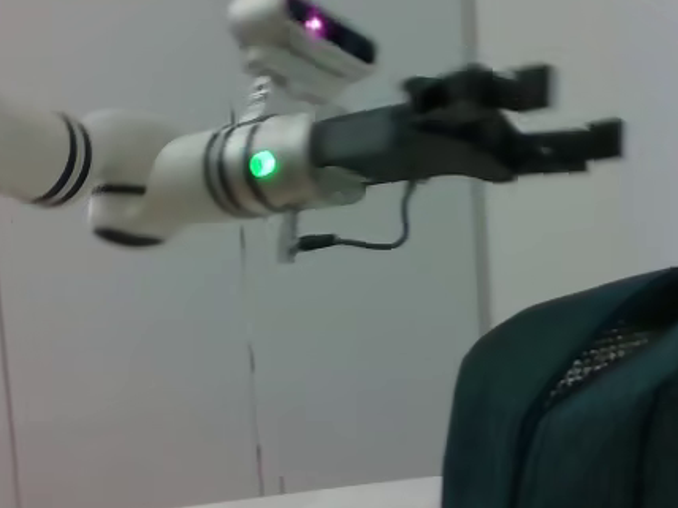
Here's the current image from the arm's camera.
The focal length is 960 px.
Question: Is the camera more than 3 m away from the pale wall located at (335, 375)? Reply YES or NO.
Answer: NO

